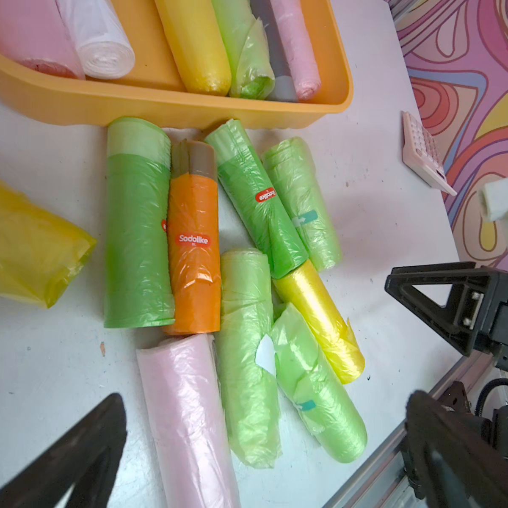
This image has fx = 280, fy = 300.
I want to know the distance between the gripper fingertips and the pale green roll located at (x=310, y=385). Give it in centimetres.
roughly 18.1cm
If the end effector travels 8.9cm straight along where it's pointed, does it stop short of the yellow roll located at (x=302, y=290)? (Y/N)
Y
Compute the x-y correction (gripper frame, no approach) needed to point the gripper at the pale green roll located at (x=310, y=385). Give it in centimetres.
The alignment correction needed for the pale green roll located at (x=310, y=385) in the end effector's frame is 4.4cm right and 13.2cm down.
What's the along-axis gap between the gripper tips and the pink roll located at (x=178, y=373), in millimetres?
Around 75mm forward.
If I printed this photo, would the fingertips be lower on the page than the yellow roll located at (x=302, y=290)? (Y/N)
Y.
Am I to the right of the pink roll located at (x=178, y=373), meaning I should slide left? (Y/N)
Y
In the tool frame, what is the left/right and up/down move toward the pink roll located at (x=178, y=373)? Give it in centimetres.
Aligning the claw with the pink roll located at (x=178, y=373) in the end effector's frame takes 5.8cm left and 7.0cm down.
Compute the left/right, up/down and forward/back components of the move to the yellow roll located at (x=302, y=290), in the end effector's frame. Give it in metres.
The hand-frame displacement from the fingertips to the yellow roll located at (x=302, y=290) is 0.040m right, 0.073m down and 0.172m forward.
